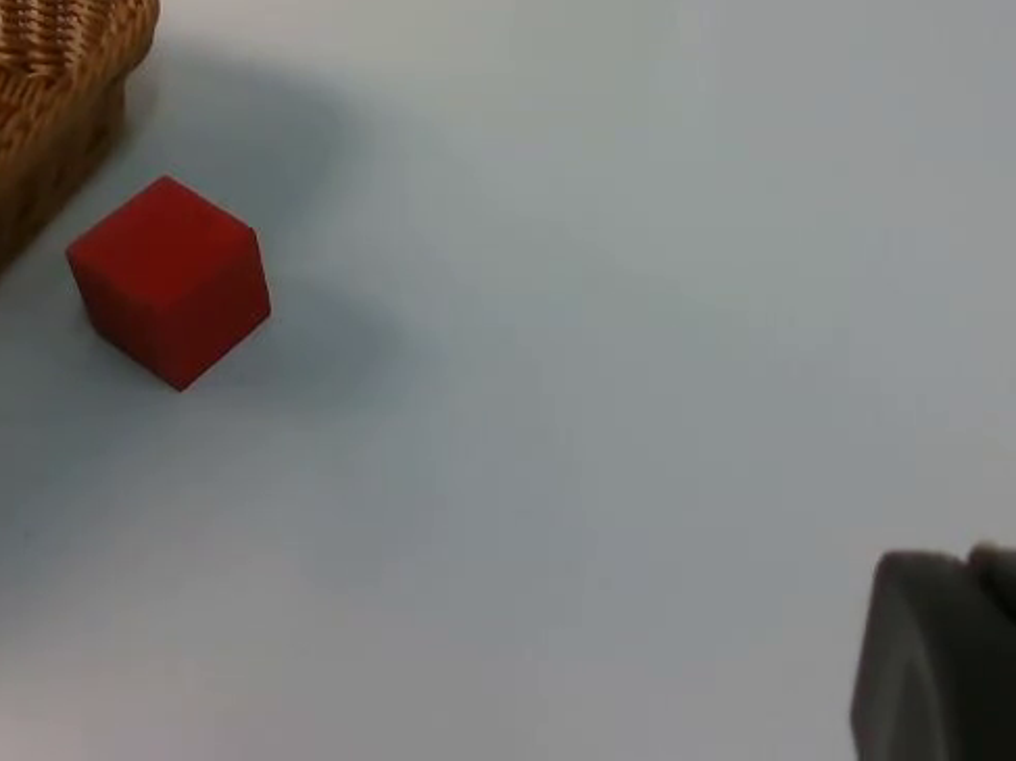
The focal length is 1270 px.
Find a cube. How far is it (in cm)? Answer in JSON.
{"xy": [170, 269], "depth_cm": 45.6}
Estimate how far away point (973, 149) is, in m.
0.566
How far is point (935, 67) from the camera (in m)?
0.604
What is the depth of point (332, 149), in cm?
57.0
